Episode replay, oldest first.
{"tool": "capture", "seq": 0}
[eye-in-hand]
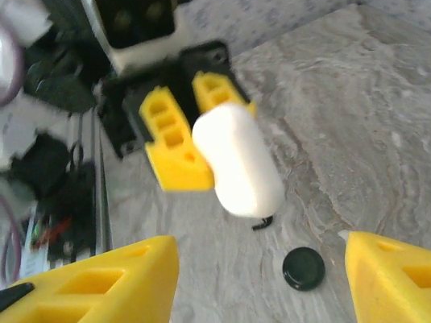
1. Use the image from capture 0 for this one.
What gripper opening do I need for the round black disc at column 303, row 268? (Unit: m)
approximately 0.049 m
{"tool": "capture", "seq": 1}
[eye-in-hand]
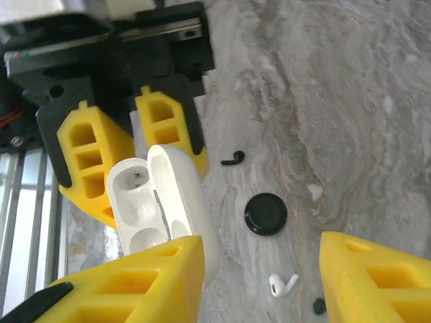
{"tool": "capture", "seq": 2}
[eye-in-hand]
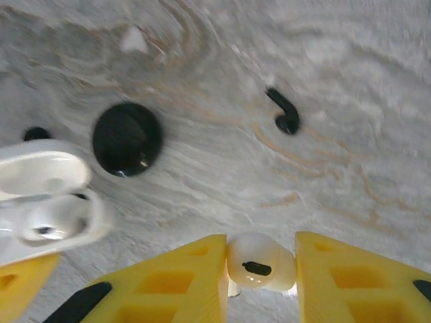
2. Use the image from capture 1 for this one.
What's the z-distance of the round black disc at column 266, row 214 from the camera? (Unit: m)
approximately 0.352 m
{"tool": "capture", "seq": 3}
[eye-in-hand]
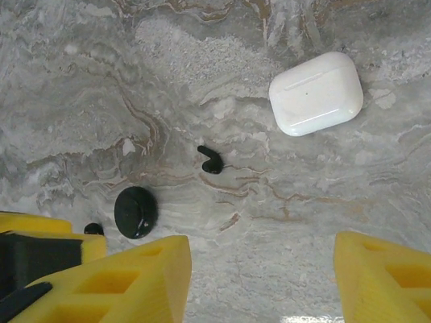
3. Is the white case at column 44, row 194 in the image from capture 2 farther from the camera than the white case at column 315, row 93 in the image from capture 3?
no
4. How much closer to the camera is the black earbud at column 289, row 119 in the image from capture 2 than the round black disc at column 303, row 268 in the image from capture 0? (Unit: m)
0.180 m
